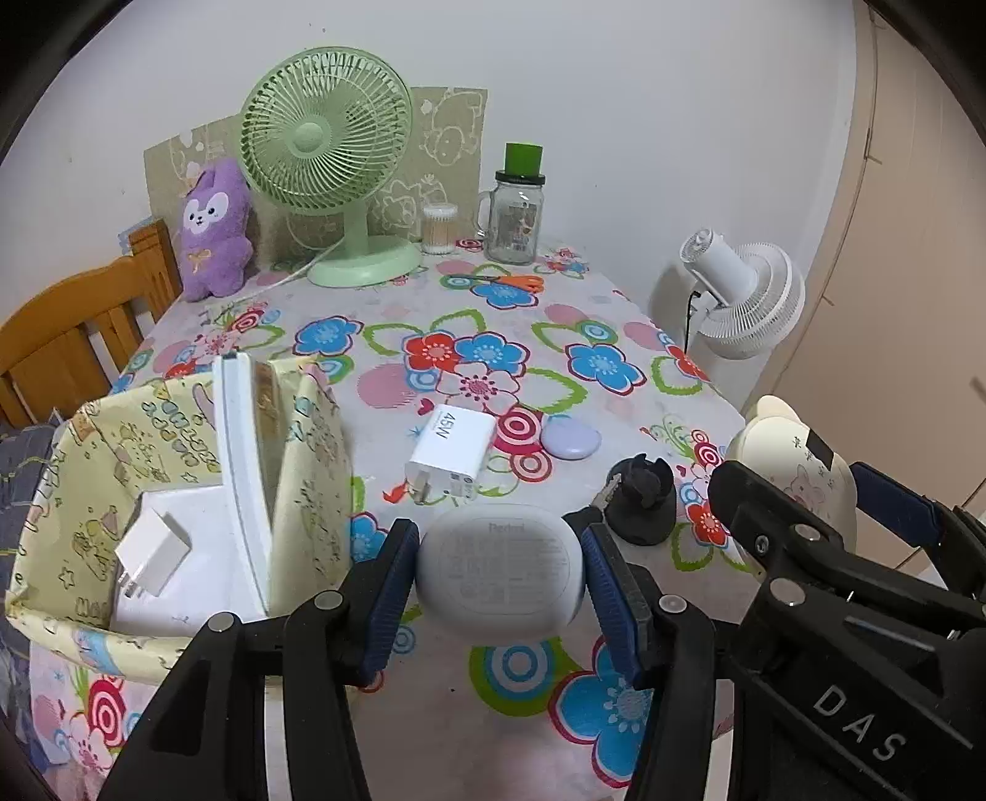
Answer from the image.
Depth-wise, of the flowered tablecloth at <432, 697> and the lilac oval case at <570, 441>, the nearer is the flowered tablecloth.
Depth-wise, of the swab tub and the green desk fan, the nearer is the green desk fan.
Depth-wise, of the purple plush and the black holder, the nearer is the black holder.
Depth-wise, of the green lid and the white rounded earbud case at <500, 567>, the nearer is the white rounded earbud case.
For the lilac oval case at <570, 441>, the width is 0.05 m.
